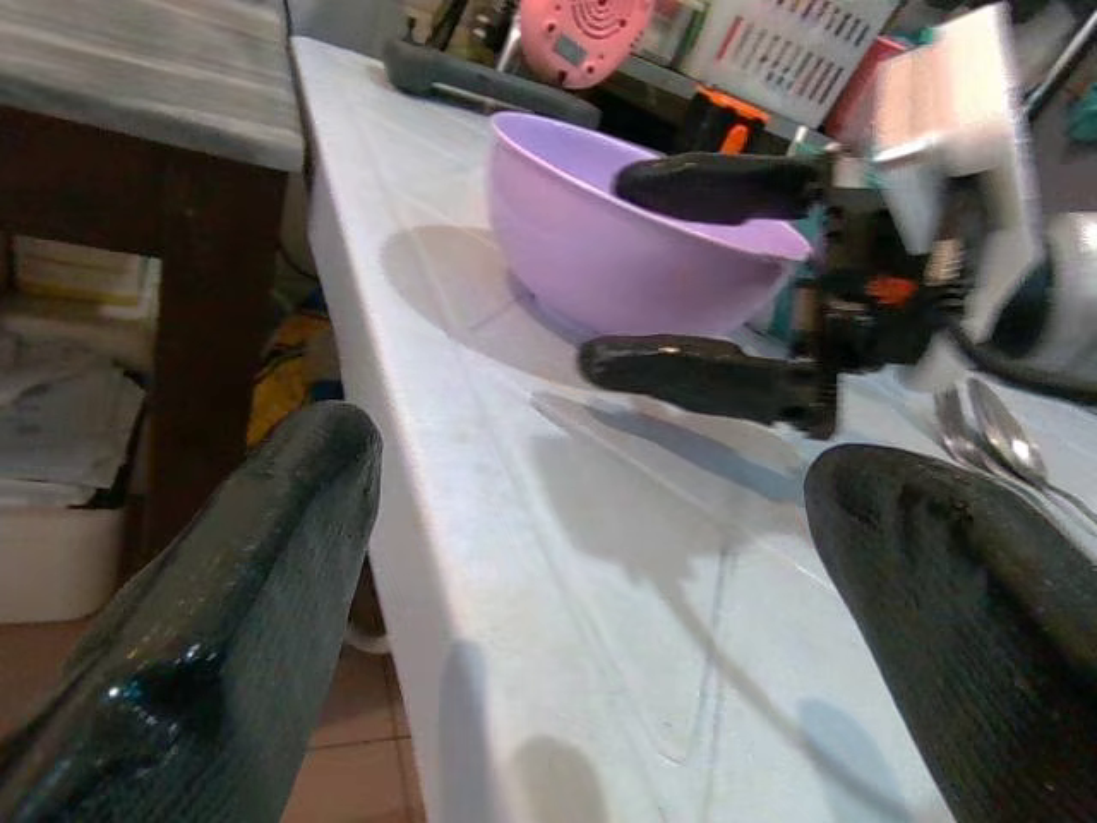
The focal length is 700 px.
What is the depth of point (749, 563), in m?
0.218
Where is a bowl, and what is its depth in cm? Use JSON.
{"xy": [614, 266], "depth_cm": 25.6}
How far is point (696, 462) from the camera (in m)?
0.255
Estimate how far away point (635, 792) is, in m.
0.142
